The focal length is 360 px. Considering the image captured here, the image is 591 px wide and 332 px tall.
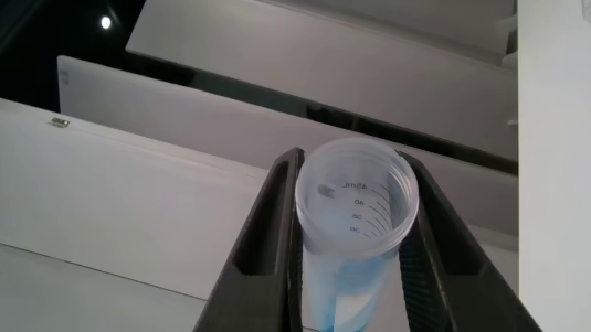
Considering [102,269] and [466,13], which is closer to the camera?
[102,269]

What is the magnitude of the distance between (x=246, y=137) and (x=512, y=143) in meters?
1.158

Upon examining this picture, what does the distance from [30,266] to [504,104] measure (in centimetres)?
187.9

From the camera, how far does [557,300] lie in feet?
0.850

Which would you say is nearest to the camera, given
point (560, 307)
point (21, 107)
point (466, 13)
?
point (560, 307)

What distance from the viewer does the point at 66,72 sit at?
1176mm

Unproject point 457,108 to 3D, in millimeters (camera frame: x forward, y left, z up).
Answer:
(1560, -723, 255)

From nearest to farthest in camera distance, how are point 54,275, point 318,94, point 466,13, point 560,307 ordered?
point 560,307, point 54,275, point 318,94, point 466,13

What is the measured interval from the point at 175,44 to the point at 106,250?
3.170 ft

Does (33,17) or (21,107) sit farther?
(33,17)

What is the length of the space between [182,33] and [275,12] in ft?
1.391

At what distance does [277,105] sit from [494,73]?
994 mm

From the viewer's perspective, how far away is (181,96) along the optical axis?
1132mm

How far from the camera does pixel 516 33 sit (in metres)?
1.963

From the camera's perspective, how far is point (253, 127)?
3.731 feet

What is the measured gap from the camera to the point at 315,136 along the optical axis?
1120mm

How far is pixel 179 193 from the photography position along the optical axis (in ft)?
3.117

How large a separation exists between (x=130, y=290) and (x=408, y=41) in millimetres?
1467

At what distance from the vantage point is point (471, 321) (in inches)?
2.58

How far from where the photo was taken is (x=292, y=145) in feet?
3.702

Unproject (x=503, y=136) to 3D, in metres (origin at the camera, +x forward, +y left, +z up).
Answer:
(1.523, -0.912, 0.131)

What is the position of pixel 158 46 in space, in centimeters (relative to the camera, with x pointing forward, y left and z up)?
(161.4, 60.2, 52.5)

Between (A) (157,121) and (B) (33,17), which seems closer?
(A) (157,121)
